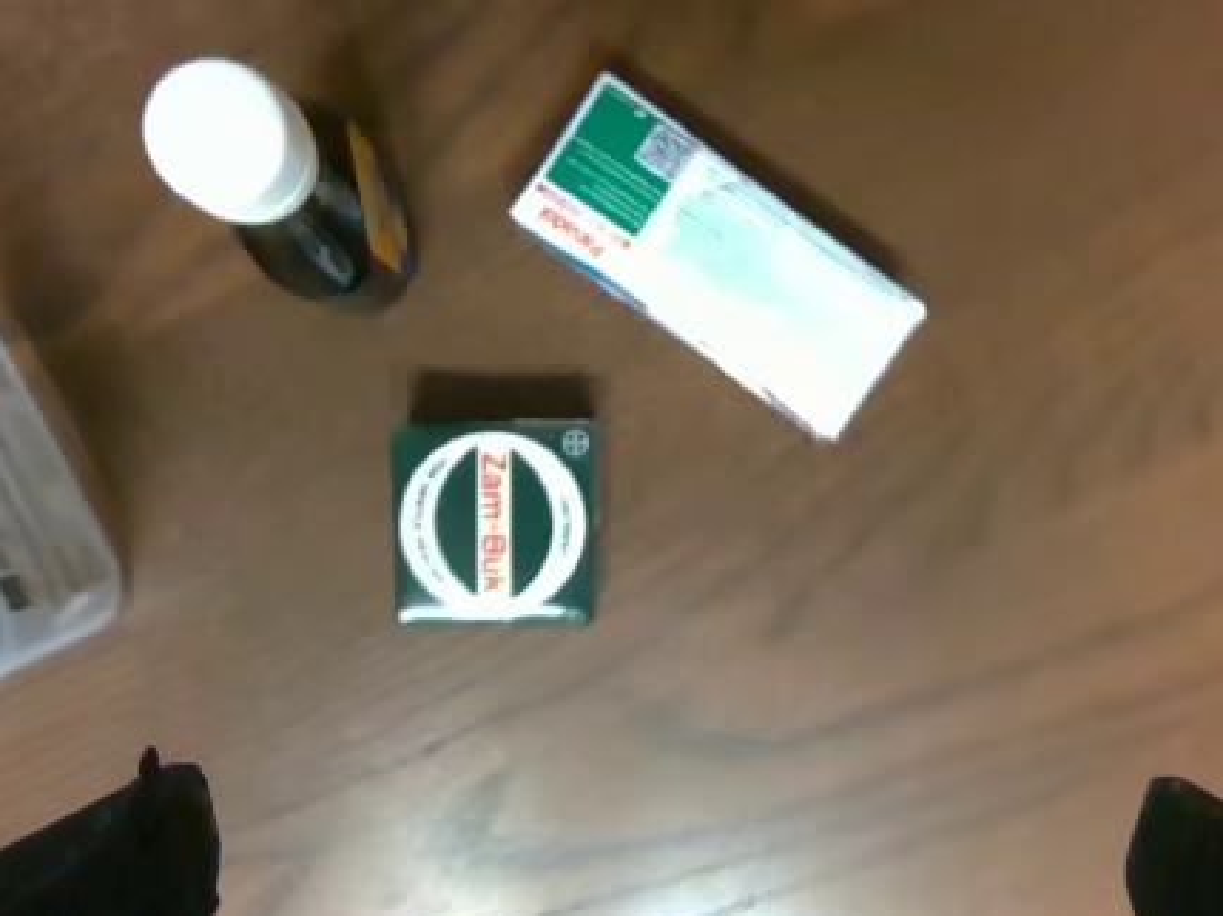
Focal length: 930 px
[request] The green-and-white box at <638, 203> — how wide is it in reality?
A. 5.0 centimeters
B. 2.7 centimeters
[reply] A
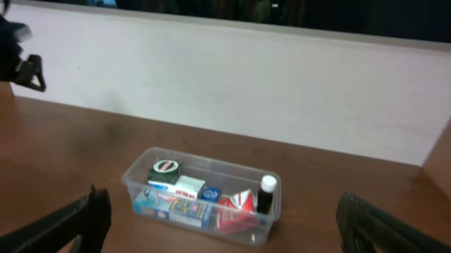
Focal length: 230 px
[request] The container — how wide is it in reality?
A. 4.1 centimeters
B. 30.3 centimeters
C. 8.0 centimeters
D. 15.6 centimeters
[reply] D
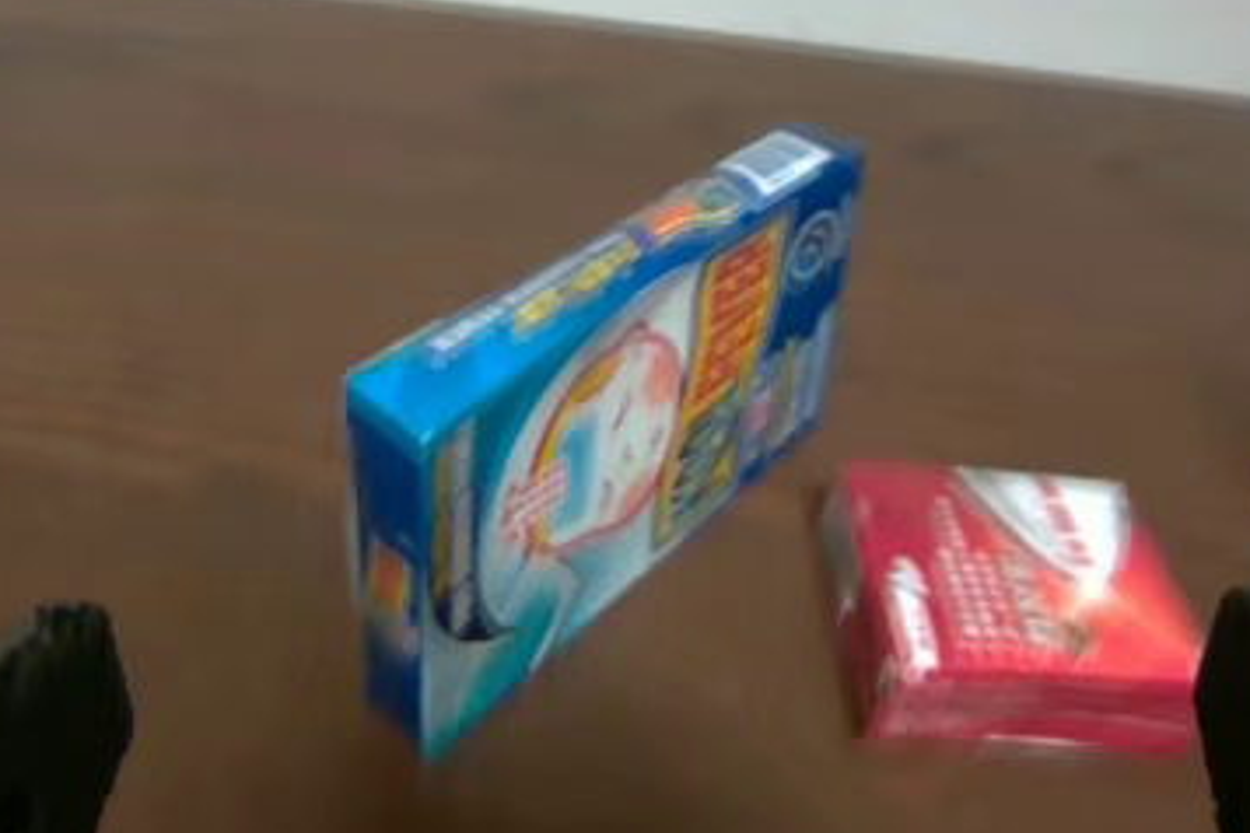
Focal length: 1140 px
[request] The small red box at <1020, 635> — how wide is it in reality?
A. 8.7 centimeters
B. 5.0 centimeters
C. 2.9 centimeters
[reply] A
